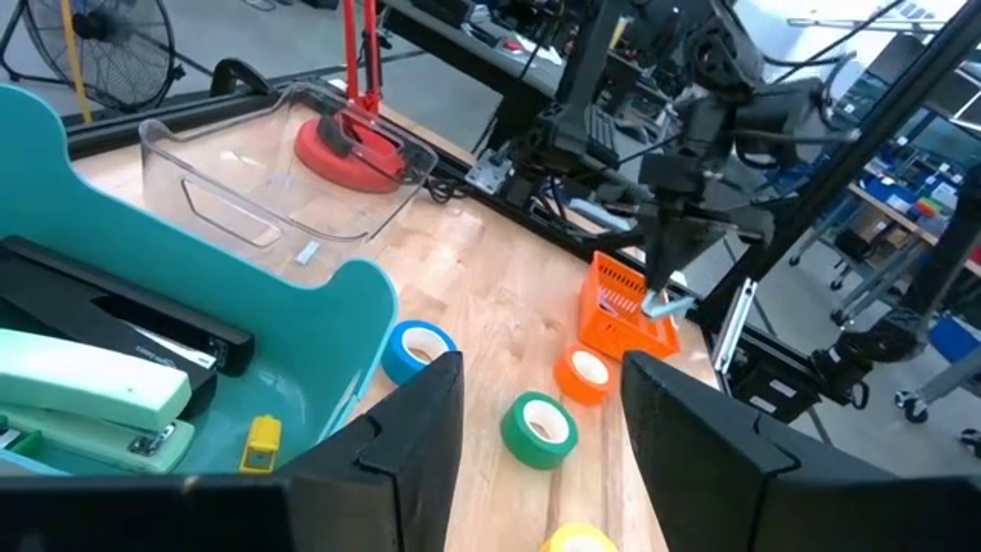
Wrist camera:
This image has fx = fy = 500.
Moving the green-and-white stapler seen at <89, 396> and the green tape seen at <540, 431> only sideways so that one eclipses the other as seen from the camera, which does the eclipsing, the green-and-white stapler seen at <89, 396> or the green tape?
The green-and-white stapler.
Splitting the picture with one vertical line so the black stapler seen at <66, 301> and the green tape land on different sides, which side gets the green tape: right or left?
Right.
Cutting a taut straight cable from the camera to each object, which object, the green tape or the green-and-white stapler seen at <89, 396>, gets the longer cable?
The green tape.
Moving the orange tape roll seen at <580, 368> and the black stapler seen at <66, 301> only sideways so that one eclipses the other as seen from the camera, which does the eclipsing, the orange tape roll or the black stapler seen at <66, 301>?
The black stapler.
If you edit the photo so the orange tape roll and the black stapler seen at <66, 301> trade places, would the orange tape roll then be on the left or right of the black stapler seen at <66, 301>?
Left.
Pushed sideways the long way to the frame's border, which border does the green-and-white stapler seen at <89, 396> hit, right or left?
Right.
